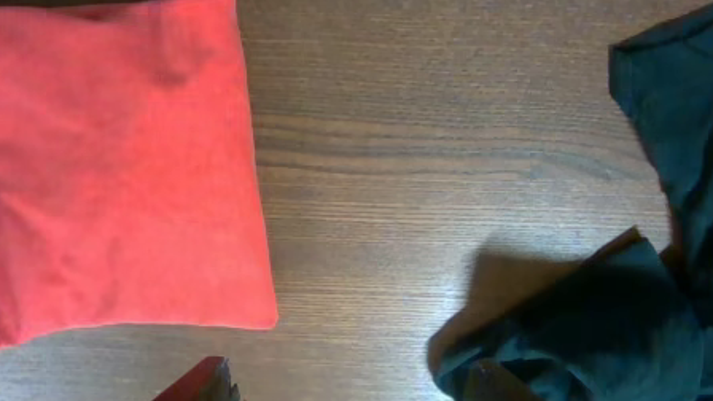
Point <680, 263> — depth?
Answer:
Approx. 30.1 cm
Could you estimate how far point <414, 315> is from the camera?
Answer:
Approx. 30.9 cm
Which is farther from the spot the photo was taken from, point <444, 390> or point <631, 96>?
Answer:
Point <444, 390>
What is the true 3D distance from point <680, 263> to point <206, 237>?
Answer:
Approx. 26.9 cm
distance camera point <344, 384>
Answer:
Approx. 32.0 cm
How far does point <414, 315> sit from point <632, 279>?
Answer:
Approx. 12.5 cm
Point <206, 237> — depth?
Answer:
Approx. 27.4 cm
